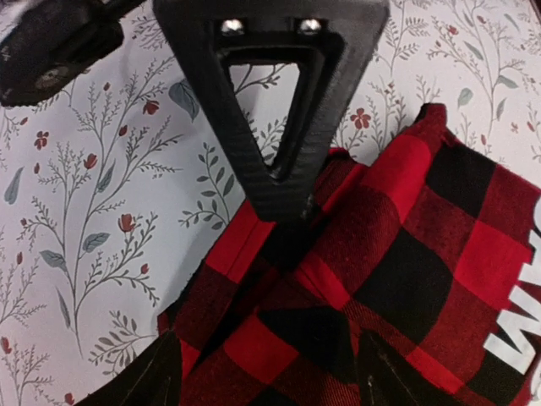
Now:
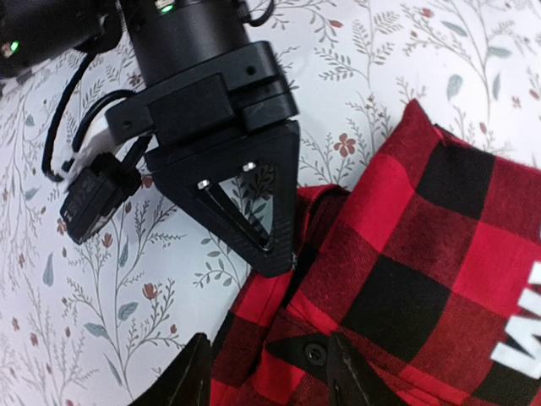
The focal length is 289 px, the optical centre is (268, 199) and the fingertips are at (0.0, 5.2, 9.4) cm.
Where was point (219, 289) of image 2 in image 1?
[206, 232]
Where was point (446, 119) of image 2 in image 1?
[454, 123]
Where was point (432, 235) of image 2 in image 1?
[440, 222]
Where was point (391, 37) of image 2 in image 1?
[418, 40]
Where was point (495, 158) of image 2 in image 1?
[495, 165]
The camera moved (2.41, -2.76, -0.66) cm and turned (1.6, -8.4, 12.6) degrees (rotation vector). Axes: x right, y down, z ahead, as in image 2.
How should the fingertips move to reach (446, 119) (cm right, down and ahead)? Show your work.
Same point in image 1: (454, 123)
Lens distortion: too large to triangulate
Estimated depth: about 15.9 cm
Right of the camera: about 11.7 cm
Down from the camera: about -5.2 cm
From the fingertips = (right, down, depth) - fingertips = (11.7, -5.2, 15.9) - (0.0, 5.2, 9.4) = (11.7, -10.4, 6.5) cm
Would closing now pinch that exact spot? no
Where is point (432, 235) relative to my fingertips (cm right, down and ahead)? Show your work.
Same point in image 1: (440, 222)
Lens distortion: noticeable, but triangulation still works here
Corrected for the turn = (440, 222) rotated by (-1.6, 8.4, -12.6) degrees = (505, 186)
Disparity in x = 505 - 432 = 73 px
Pixels from centre = 505 - 268 = 237 px
Depth = (focal length * move right - pixels from centre * move ahead) / disparity = (289 * 2.41 - 237 * (-0.66)) / 73 = (696.49 - (-156.42)) / 73 = 852.91 / 73 = 11.7 cm
Right of the camera: about 7.5 cm
Down from the camera: about 1.7 cm
From the fingertips = (right, down, depth) - fingertips = (7.5, 1.7, 11.7) - (0.0, 5.2, 9.4) = (7.5, -3.5, 2.3) cm
Would closing now pinch that exact spot? no
